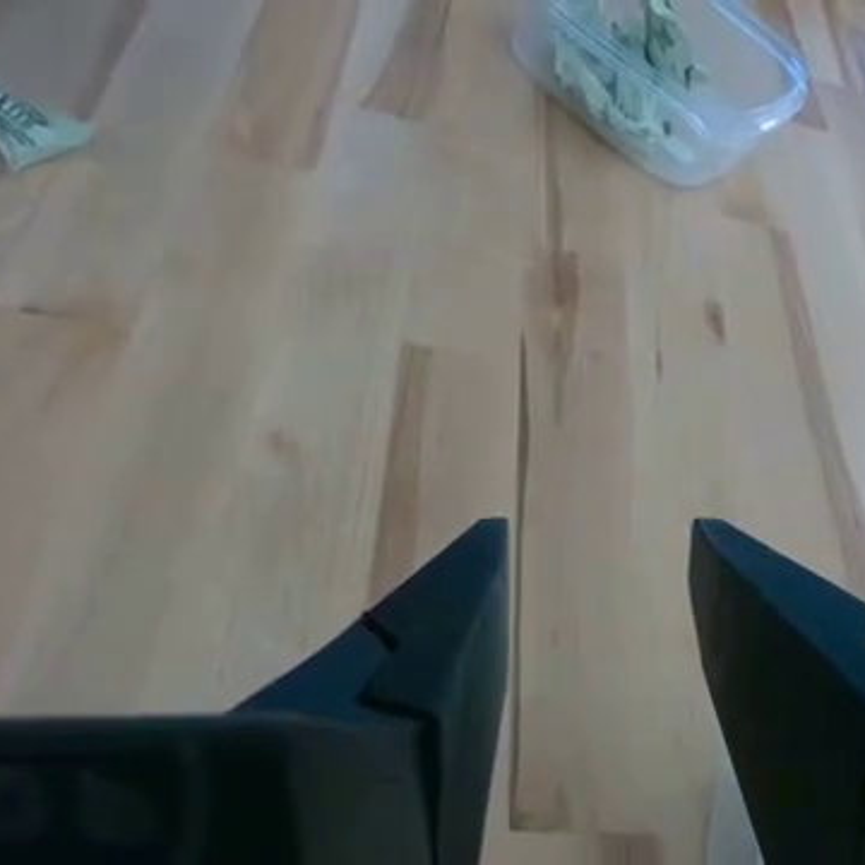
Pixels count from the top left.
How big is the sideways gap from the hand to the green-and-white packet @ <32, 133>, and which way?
Taken left-right from the claw, the green-and-white packet @ <32, 133> is located 19.4cm left.

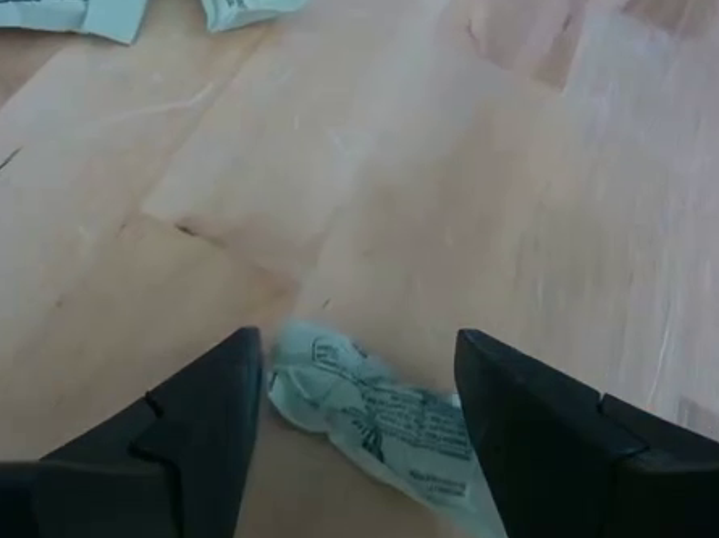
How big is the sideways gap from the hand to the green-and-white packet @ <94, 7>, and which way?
Taken left-right from the claw, the green-and-white packet @ <94, 7> is located 7.1cm left.

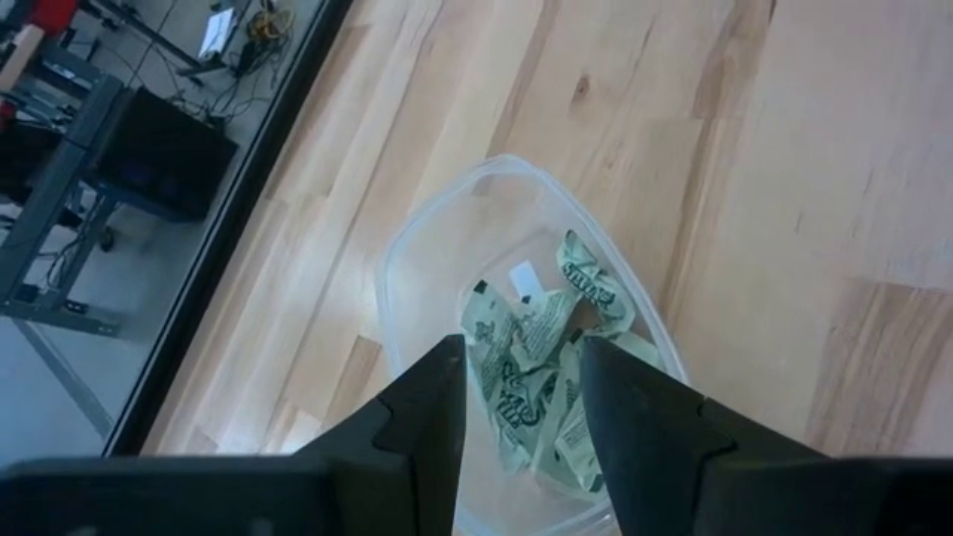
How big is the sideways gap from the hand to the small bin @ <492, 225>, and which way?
Taken left-right from the claw, the small bin is located 0.5cm left.

